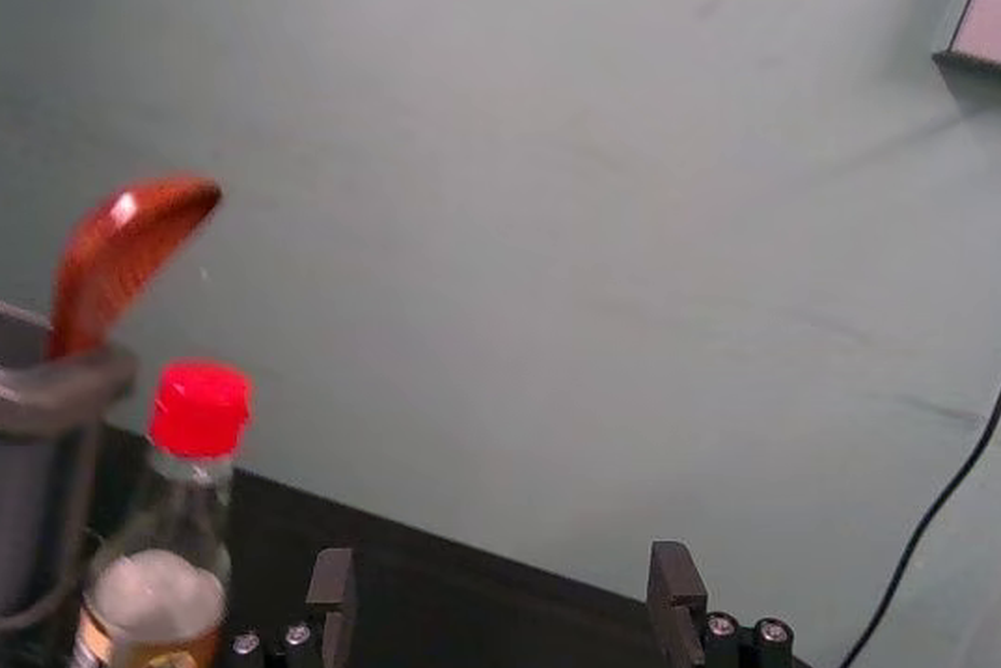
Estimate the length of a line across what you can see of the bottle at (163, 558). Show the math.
True span ≈ 4.4 cm
Opposite edges: (103, 546), (227, 571)
Span in the image = sqrt((227 - 103)^2 + (571 - 546)^2) = 126 px
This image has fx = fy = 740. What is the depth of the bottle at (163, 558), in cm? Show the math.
Depth = focal length * true span / span in the image = 740 * 4.4 / 126 = 25.8 cm
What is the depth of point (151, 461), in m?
0.24
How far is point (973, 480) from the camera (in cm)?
74.3
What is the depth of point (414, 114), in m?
0.75
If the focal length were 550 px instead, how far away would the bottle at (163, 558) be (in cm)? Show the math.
Depth = focal length * true span / span in the image = 550 * 4.4 / 126 = 19.2 cm
